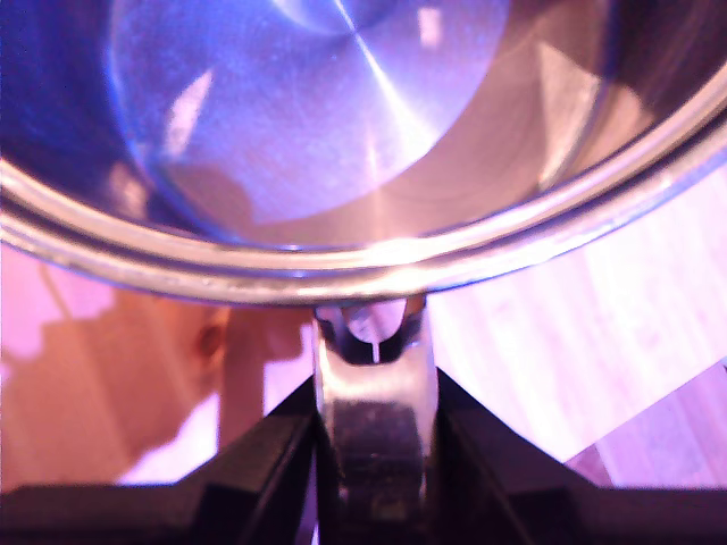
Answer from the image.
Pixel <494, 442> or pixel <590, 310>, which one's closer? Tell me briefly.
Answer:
Going with pixel <494, 442>.
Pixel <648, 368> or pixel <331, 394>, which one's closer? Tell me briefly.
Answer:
Going with pixel <331, 394>.
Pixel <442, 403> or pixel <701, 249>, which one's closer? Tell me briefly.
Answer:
Going with pixel <442, 403>.
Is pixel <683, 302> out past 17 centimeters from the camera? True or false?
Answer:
true
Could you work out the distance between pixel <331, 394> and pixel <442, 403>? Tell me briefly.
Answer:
That's roughly 2.9 centimeters.
